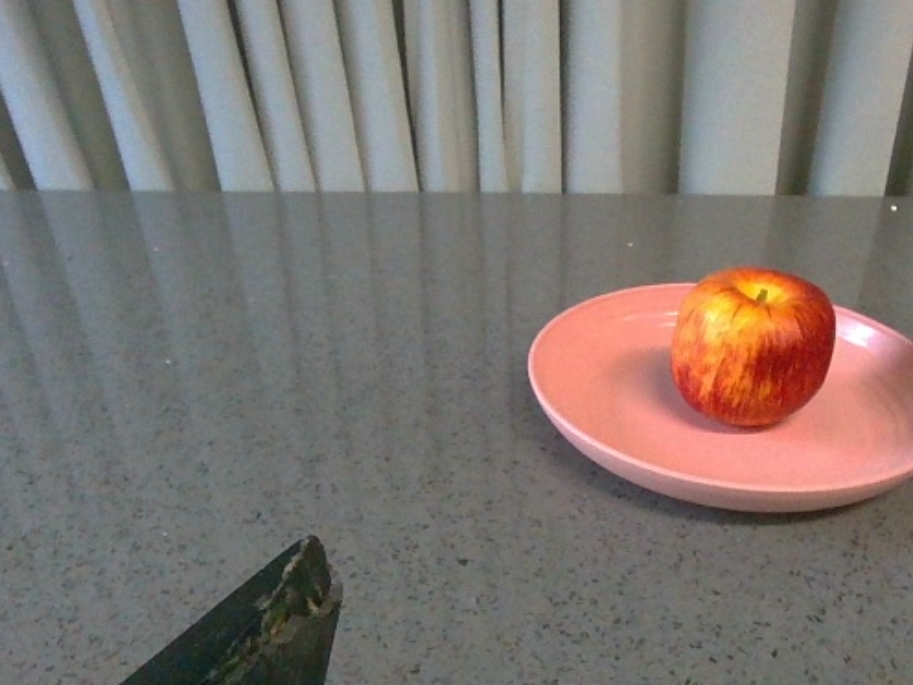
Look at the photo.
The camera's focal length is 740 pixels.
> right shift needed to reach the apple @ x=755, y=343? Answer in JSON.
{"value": true}
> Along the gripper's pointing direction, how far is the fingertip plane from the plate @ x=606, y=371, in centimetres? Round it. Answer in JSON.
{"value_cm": 25}
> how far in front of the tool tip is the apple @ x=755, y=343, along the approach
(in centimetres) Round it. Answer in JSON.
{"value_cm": 19}
